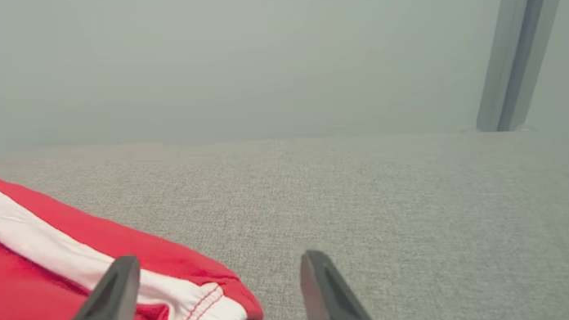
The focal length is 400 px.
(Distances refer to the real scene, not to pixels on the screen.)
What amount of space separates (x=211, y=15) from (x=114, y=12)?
14.8cm

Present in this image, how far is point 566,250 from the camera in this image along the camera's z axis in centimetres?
21.0

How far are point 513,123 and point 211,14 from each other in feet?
1.480

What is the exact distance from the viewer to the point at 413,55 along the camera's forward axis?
0.595 meters

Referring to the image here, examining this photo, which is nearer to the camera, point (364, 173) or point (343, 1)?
point (364, 173)

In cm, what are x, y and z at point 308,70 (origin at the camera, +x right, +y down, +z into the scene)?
(3.2, -12.7, 61.2)

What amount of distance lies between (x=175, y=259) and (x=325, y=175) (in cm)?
14.7

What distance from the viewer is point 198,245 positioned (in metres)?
0.215

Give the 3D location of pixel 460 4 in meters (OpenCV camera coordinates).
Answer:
(0.216, -0.192, 0.564)

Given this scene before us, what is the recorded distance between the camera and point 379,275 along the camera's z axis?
19.5 centimetres

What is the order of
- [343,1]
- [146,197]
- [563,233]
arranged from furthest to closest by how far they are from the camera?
[343,1]
[146,197]
[563,233]

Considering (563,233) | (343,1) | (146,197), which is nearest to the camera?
(563,233)

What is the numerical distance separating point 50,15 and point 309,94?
1.374 feet

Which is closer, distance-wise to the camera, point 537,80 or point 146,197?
point 146,197

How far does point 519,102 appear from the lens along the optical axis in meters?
0.616

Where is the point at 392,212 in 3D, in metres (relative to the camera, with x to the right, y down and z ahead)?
(0.060, 0.030, 0.242)

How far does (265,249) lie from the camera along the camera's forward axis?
8.34 inches

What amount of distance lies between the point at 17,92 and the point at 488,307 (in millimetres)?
753

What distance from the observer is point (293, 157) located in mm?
314

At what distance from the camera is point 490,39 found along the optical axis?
58.2cm

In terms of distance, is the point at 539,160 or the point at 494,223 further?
the point at 539,160

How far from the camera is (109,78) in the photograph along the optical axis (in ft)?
2.086

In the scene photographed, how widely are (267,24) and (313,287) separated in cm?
54.0
